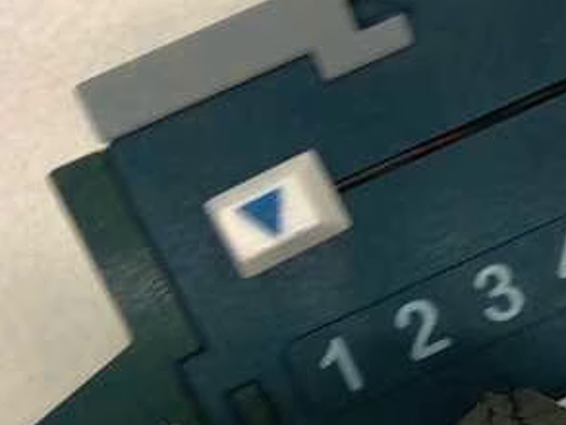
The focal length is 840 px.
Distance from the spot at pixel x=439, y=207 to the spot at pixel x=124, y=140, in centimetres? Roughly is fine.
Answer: Approx. 5 cm
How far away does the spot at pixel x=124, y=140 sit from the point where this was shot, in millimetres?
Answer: Approx. 144 mm
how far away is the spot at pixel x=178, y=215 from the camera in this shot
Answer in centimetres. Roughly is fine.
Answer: Approx. 14 cm
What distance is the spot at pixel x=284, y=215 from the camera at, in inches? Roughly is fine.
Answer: Approx. 5 in
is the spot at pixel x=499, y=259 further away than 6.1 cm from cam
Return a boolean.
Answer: True
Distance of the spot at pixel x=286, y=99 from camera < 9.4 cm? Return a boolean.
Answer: False
